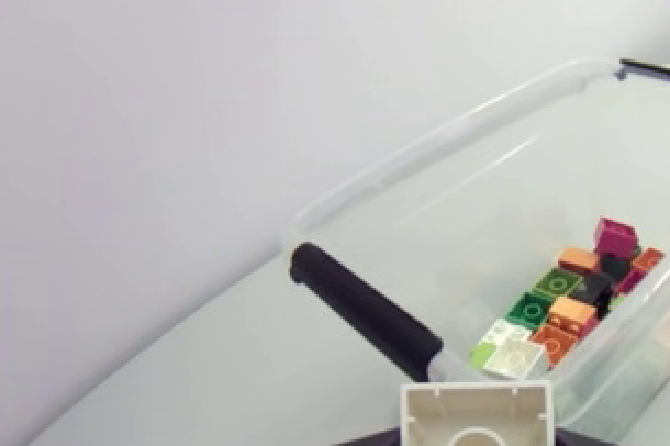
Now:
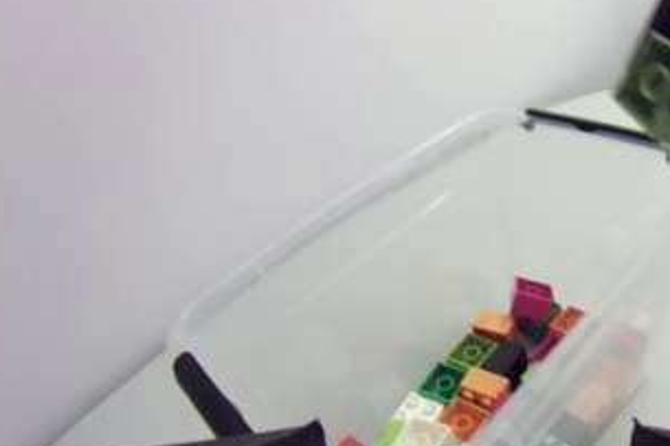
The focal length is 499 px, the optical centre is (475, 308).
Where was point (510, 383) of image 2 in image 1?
[598, 311]
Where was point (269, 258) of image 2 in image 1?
[384, 170]
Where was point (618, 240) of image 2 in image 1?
out of view
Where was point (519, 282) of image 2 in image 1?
[605, 221]
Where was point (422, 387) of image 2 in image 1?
[510, 314]
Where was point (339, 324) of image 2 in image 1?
[441, 243]
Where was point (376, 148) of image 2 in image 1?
[454, 100]
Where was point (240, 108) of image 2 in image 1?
[327, 52]
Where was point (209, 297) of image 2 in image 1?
[325, 202]
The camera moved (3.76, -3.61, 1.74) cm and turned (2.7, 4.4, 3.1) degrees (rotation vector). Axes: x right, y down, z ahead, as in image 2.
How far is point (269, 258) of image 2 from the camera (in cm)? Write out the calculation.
Same point in image 1: (384, 170)
Lens distortion: too large to triangulate
Depth ≈ 26.6 cm
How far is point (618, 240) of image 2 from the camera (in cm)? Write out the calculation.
Same point in image 1: out of view, so can't triangulate
Depth ≈ 34.4 cm
